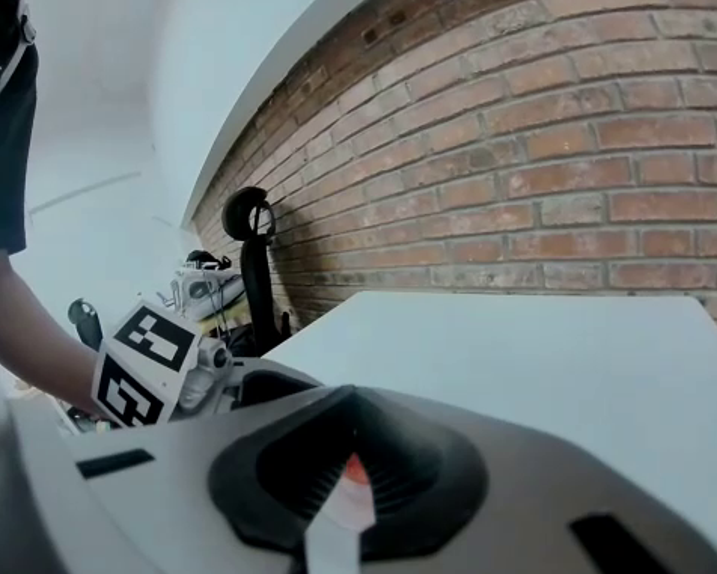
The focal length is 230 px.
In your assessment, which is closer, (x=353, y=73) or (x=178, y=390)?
(x=178, y=390)

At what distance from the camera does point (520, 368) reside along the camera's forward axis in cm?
24.8

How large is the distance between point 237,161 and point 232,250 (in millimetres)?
618

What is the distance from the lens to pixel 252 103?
550mm

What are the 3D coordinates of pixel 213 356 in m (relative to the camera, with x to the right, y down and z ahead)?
(-0.121, 0.058, 0.169)

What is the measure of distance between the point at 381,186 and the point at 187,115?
3.541ft

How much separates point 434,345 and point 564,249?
288mm

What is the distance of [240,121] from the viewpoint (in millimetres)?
624

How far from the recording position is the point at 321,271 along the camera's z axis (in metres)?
0.798

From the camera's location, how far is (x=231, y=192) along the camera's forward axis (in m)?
1.034

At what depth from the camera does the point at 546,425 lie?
0.168 m

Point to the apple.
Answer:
[354, 469]

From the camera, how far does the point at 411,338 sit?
0.399 m

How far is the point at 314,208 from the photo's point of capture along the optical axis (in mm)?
688

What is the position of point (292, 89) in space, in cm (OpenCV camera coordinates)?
(-20.2, -58.2, 53.3)

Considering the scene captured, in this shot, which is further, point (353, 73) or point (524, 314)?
point (353, 73)

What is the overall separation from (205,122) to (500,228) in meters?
1.055

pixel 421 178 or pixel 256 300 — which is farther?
pixel 256 300
